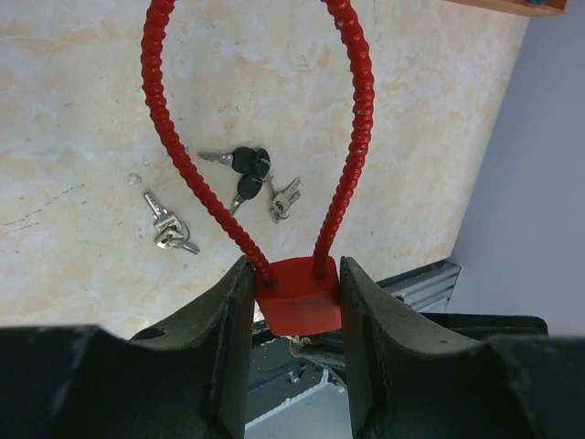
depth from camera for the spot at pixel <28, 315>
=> 24.0 centimeters
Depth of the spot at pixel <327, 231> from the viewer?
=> 13.0 centimeters
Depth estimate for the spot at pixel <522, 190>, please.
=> 62.8 centimeters
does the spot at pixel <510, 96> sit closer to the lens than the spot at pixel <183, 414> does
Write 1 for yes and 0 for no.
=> 0
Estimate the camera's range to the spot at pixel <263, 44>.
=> 28.1 centimeters
